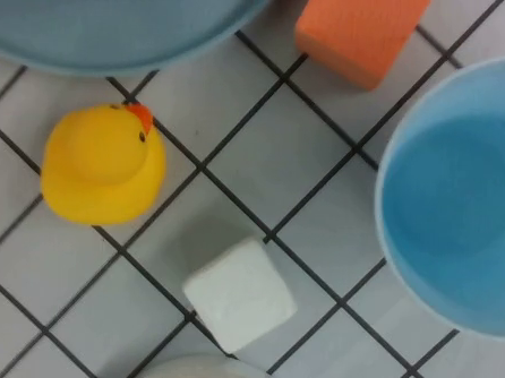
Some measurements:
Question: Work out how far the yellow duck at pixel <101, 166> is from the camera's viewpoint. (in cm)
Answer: 25.6

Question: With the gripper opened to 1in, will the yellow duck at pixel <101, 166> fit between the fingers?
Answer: no

